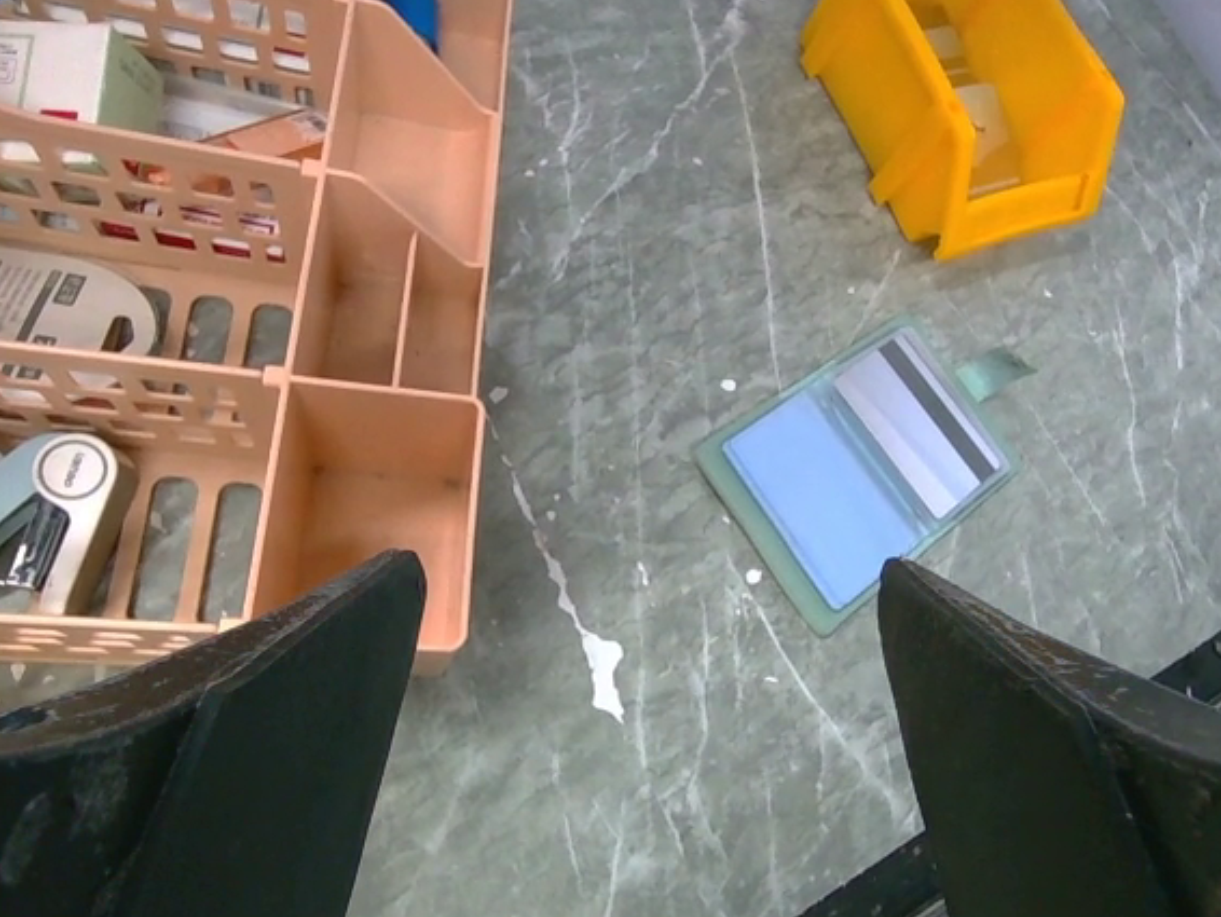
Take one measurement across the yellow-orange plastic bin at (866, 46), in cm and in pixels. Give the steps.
Actual span ≈ 13.1 cm
Edge pixels: (856, 142), (1075, 25)
Span in pixels = sqrt((1075 - 856)^2 + (142 - 25)^2) = 248 px
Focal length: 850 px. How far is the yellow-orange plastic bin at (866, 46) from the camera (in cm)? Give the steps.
Distance = focal length * actual span / span in pixels = 850 * 13.1 / 248 = 44.9 cm
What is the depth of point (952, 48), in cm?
51.6
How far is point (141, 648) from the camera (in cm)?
27.8
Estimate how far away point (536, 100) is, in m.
0.437
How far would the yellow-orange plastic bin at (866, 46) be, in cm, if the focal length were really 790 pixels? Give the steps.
Distance = focal length * actual span / span in pixels = 790 * 13.1 / 248 = 41.7 cm
